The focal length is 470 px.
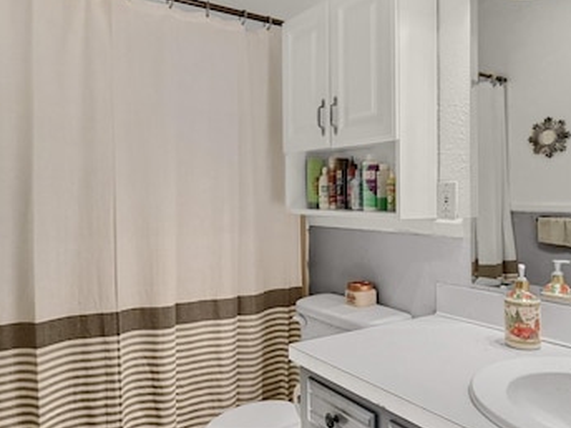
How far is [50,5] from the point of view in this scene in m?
1.68

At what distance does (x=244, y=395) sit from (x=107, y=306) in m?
0.76

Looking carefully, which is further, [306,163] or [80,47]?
[306,163]

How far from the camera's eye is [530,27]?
135 cm

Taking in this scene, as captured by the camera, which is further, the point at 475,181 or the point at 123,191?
the point at 123,191

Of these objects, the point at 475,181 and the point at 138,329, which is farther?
the point at 138,329

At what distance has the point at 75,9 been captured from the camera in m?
1.72

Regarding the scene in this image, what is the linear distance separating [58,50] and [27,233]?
66 cm

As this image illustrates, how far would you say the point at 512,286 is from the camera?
139cm

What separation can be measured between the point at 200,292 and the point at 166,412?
48 cm

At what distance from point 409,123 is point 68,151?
119 centimetres

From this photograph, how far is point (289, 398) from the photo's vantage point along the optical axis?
2256 mm

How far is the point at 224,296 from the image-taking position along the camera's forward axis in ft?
6.74

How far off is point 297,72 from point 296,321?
1.13 meters

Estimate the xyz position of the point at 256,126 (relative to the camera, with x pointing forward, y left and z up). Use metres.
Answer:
(2.13, 0.13, 0.39)

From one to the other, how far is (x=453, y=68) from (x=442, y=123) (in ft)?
0.59

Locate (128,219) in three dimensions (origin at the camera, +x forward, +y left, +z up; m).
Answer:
(1.82, 0.60, -0.02)

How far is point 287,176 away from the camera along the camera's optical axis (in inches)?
79.7

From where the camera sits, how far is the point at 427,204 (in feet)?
5.20

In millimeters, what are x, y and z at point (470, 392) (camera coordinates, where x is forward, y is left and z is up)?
(962, -375, -360)

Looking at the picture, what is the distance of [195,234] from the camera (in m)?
1.98
